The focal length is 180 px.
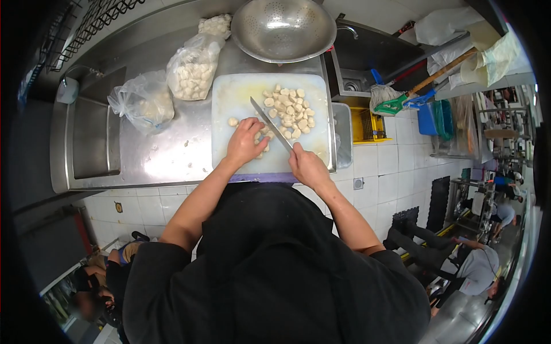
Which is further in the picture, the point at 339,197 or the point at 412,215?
the point at 412,215

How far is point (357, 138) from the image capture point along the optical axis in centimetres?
139.5

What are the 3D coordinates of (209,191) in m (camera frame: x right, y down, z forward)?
(-0.168, 0.062, 0.409)

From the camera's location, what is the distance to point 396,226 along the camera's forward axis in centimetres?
165.1

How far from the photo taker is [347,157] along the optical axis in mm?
1030

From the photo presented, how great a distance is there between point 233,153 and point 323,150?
0.297m

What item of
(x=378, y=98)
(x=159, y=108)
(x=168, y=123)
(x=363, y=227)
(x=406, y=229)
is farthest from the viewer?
(x=406, y=229)

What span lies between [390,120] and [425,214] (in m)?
1.407

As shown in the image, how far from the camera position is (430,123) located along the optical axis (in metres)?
1.402

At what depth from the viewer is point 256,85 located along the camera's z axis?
53.6cm

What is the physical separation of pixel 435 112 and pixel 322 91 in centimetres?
177.0

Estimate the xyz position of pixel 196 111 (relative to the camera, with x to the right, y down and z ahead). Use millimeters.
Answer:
(-292, -192, 557)

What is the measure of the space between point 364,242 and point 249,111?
1.653 ft

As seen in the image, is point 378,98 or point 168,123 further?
point 378,98

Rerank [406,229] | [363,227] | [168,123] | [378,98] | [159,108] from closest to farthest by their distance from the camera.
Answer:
[363,227], [159,108], [168,123], [378,98], [406,229]

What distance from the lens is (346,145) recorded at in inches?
40.97

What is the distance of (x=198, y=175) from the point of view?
56.5 cm

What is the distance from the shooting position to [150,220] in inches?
54.66

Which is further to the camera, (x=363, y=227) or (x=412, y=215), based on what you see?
(x=412, y=215)

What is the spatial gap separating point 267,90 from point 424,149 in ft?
7.194

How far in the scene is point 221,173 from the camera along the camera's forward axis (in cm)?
43.6

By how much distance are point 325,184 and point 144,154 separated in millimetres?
646

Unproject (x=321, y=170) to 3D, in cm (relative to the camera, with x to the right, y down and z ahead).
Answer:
(11.1, 1.2, 44.5)
